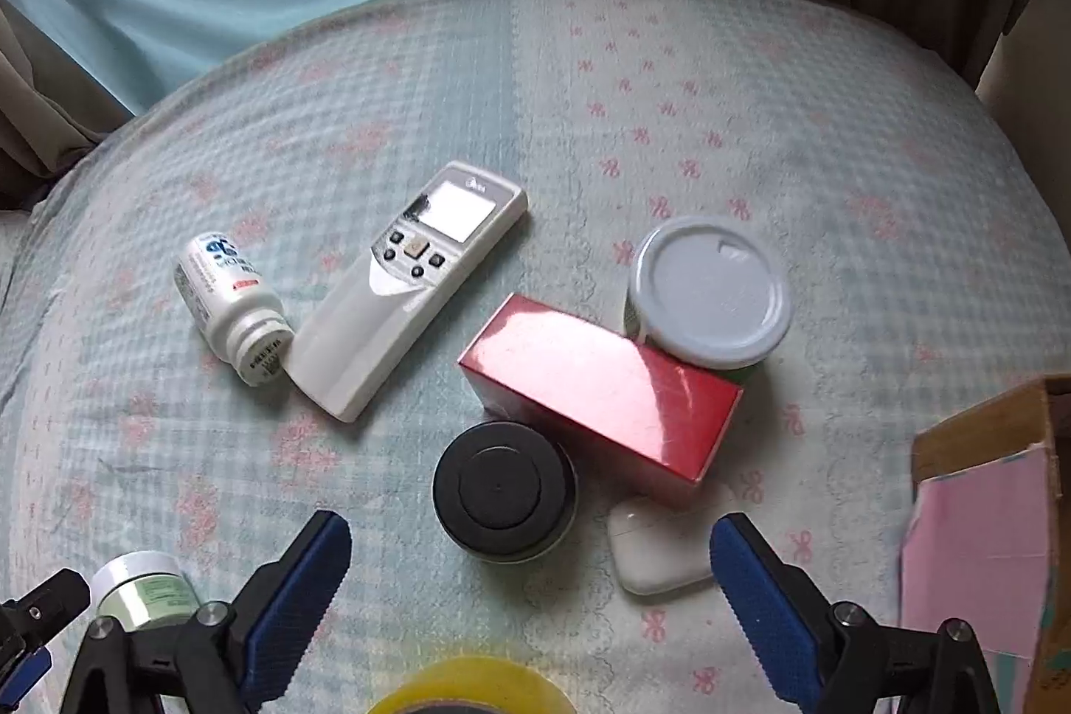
- the small white case vs the remote control nearer: The small white case.
- the red box distance from lens: 15.9 centimeters.
- farther item, the white bottle vs the white-lidded tub: The white bottle.
- measured distance the red box located at (601, 397) to the remote control located at (409, 287): 11.4 centimeters.
- width (the black-lidded jar): 5.3 centimeters.
